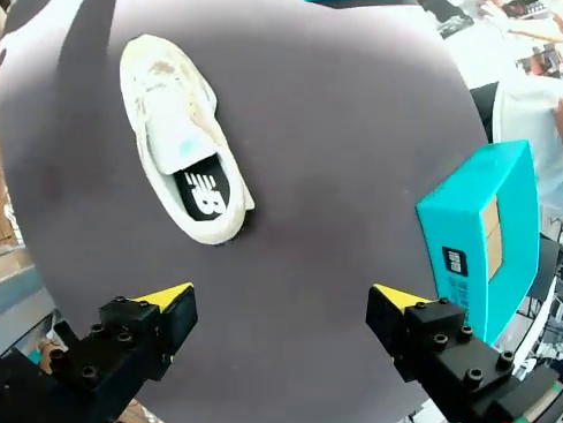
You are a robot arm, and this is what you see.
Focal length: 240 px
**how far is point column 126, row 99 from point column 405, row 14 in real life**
0.567 m

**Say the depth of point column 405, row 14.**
0.350 m

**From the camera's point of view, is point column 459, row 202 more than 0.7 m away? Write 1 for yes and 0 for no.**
0

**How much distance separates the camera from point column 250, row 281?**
0.330 m

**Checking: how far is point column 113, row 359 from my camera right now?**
0.049 m

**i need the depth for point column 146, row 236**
0.293 m

